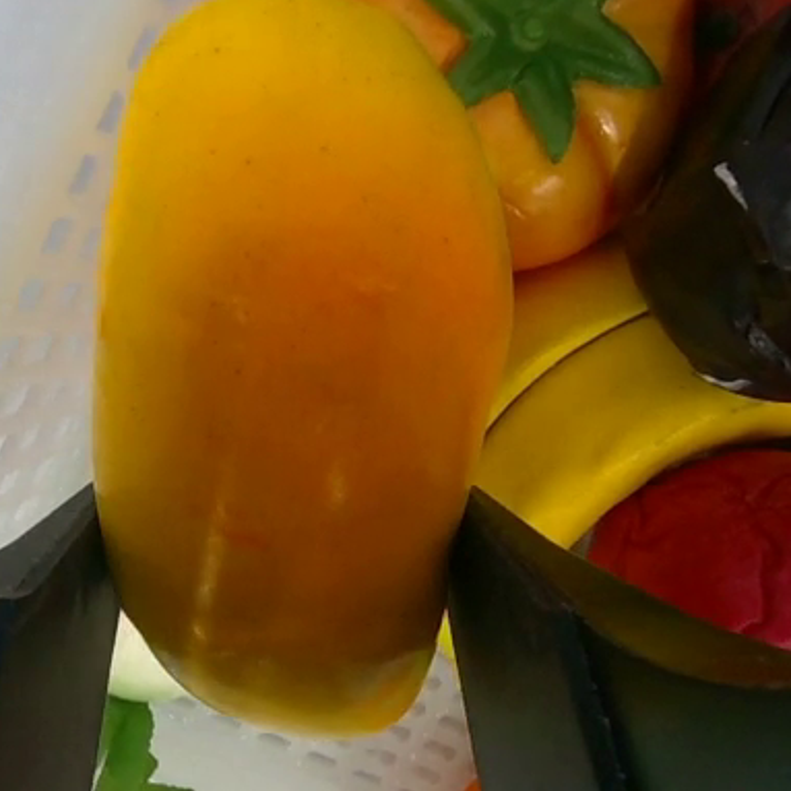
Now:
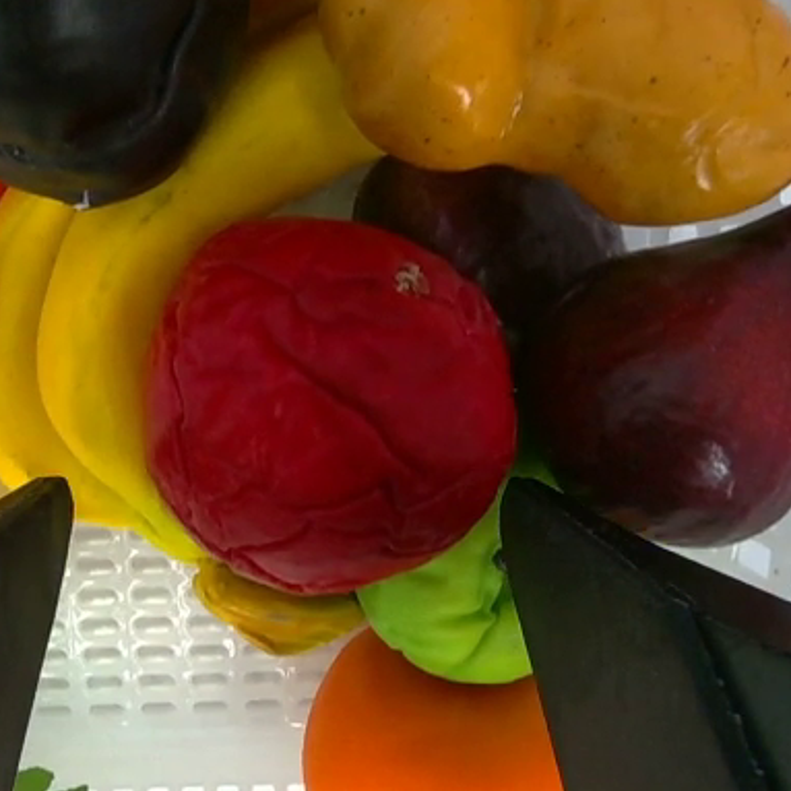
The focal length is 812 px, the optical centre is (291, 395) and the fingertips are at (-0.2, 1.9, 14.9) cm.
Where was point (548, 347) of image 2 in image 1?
out of view
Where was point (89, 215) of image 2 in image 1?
[697, 383]
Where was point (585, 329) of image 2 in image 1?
out of view
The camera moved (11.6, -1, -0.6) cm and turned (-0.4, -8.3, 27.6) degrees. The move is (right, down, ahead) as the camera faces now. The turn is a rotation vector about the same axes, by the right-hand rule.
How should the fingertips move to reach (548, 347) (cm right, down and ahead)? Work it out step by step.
Match in image 1: out of view, so can't triangulate
Depth by eye ≈ 14.1 cm
Right of the camera = (x - centre x) · depth / focal length = (548 - 291) · 14.1 / 812 = 4.5 cm
Down from the camera = (y - centre y) · depth / focal length = (347 - 395) · 14.1 / 812 = -0.8 cm
Offset = (right, down, depth) - fingertips = (4.5, -0.8, 14.1) - (-0.2, 1.9, 14.9) = (4.7, -2.7, -0.8) cm
If I closed now, would that point be between the fingertips? no
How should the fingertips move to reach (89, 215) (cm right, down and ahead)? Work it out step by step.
Match in image 1: (697, 383)
Lens distortion: small
With the camera's turn undone = (697, 383) rotated by (0.4, 8.3, -27.6) degrees = (793, 144)
Shift in x = 793 - 89 = 704 px
Pixels from centre = 793 - 291 = 502 px
Depth = (focal length · move right - pixels from centre · move ahead) / shift = (812 · 11.6 - 502 · (-0.6)) / 704 = (9419.2 - (-301.2)) / 704 = 9720.4 / 704 = 13.8 cm
Right of the camera = (x - centre x) · depth / focal length = (89 - 291) · 13.8 / 812 = -3.4 cm
Down from the camera = (y - centre y) · depth / focal length = (215 - 395) · 13.8 / 812 = -3.1 cm
Offset = (right, down, depth) - fingertips = (-3.4, -3.1, 13.8) - (-0.2, 1.9, 14.9) = (-3.2, -5.0, -1.1) cm
If I closed now, would that point be between the fingertips? no
